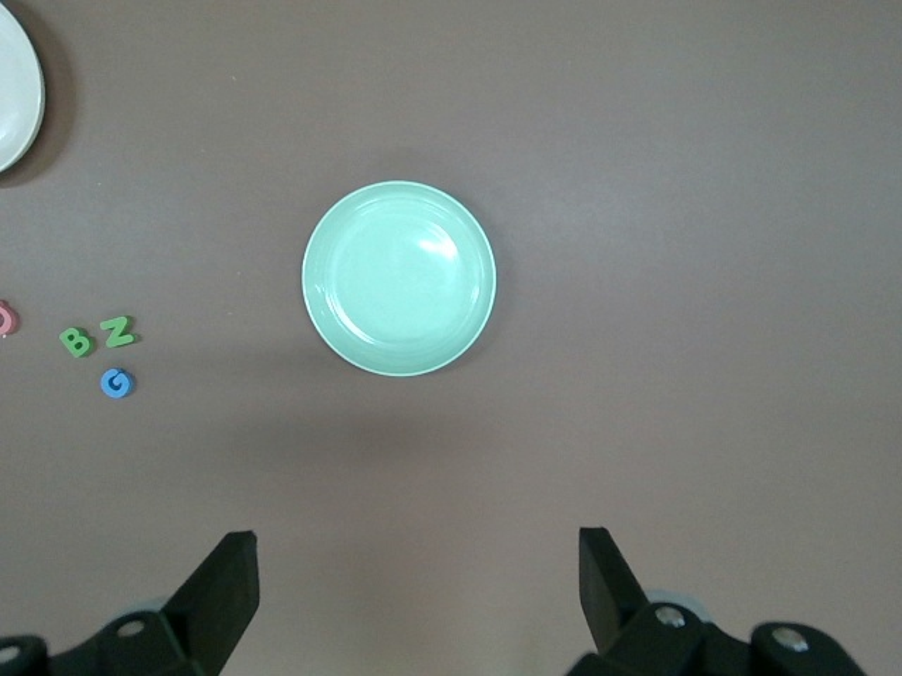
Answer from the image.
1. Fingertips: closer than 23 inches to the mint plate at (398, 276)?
yep
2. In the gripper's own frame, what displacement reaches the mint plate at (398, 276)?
left by 1.7 inches, up by 3.1 inches, forward by 16.7 inches
